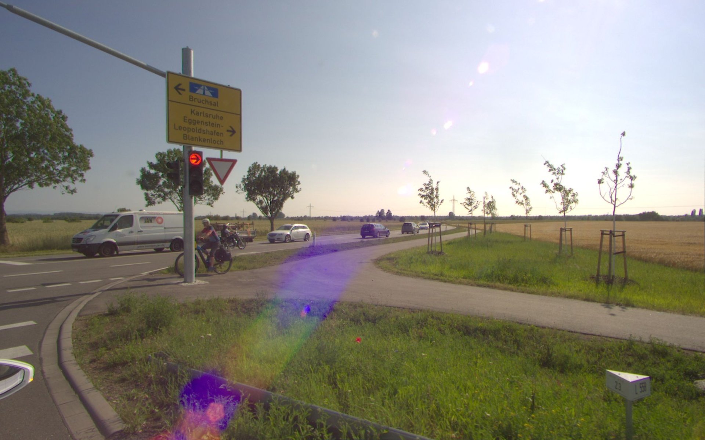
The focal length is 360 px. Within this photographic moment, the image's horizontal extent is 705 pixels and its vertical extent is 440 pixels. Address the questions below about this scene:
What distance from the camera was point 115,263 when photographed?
14.2 meters

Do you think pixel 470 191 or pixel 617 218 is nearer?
pixel 617 218

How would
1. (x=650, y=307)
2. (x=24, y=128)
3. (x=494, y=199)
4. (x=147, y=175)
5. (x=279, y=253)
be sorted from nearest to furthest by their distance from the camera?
(x=650, y=307), (x=279, y=253), (x=24, y=128), (x=147, y=175), (x=494, y=199)

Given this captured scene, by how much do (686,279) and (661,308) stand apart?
677 centimetres

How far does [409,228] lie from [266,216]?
20.3 meters

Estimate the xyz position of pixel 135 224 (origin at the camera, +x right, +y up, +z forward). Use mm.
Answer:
(-11484, 103, 19048)

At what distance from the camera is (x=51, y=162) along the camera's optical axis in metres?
30.6

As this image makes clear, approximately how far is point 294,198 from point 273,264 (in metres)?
35.2

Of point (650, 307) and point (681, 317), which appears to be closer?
point (681, 317)

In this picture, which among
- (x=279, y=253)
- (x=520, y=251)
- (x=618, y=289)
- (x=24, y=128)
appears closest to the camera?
(x=618, y=289)

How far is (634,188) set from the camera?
40.2ft

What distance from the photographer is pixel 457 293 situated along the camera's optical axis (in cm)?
941

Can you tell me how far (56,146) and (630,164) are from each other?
34.4m

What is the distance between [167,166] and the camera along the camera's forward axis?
36.5m

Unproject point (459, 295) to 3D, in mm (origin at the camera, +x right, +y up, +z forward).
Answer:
(2772, -1709, 9335)

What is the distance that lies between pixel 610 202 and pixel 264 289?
40.0ft

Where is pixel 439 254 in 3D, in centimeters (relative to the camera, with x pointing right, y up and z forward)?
(511, -157, 2123)

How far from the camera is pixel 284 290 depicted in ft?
30.3

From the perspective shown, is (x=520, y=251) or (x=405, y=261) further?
(x=520, y=251)

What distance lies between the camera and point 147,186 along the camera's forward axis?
118ft

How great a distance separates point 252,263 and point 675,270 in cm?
1817

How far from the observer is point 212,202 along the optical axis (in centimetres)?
4244

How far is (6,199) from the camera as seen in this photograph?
85.3 ft
